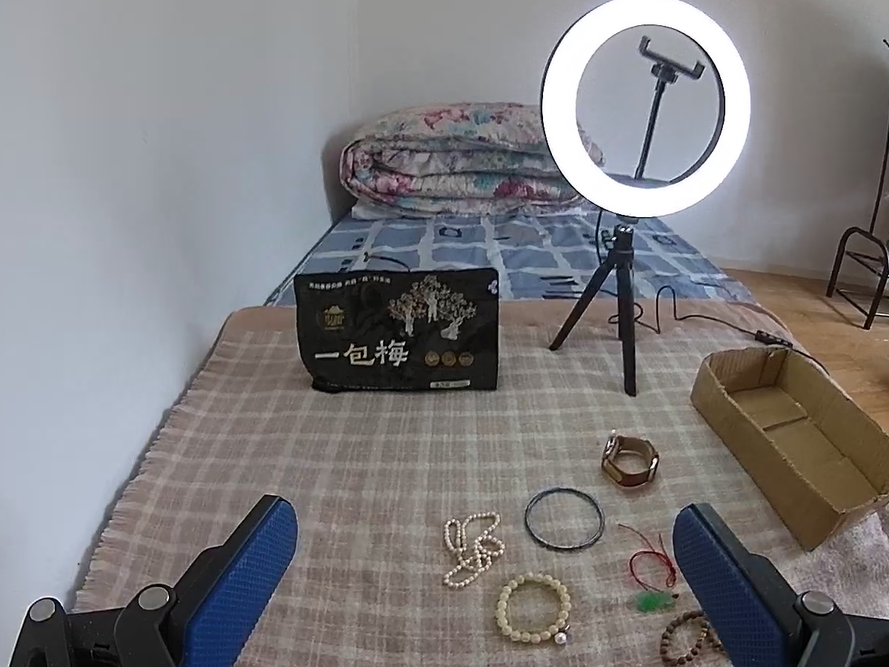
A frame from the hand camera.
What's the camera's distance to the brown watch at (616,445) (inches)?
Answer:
17.7 inches
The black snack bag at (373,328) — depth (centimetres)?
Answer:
51.7 centimetres
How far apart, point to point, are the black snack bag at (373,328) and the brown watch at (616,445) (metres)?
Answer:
0.298 metres
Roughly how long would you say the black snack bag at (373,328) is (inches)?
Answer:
9.2 inches
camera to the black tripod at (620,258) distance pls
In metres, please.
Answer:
0.524 metres
